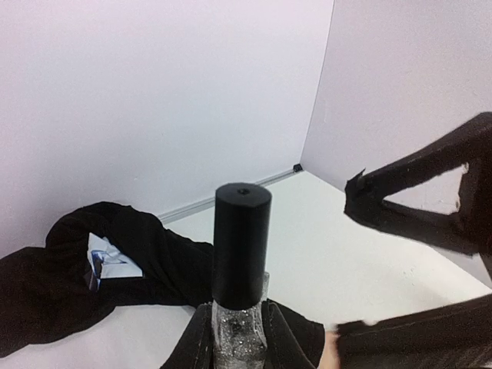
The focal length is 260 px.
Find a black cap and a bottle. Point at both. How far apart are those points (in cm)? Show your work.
Black cap: at (243, 204), depth ≈ 6.3 cm
Bottle: at (240, 278), depth ≈ 6.9 cm
Gap across the image ≈ 2.1 cm
Depth gap = 6.9 − 6.3 = 0.6 cm
Total distance = √(gap across the image² + depth gap²) = √(2.1² + 0.6²) = 2.2 cm
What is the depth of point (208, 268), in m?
0.349
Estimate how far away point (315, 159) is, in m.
0.808
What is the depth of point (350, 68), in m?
0.636
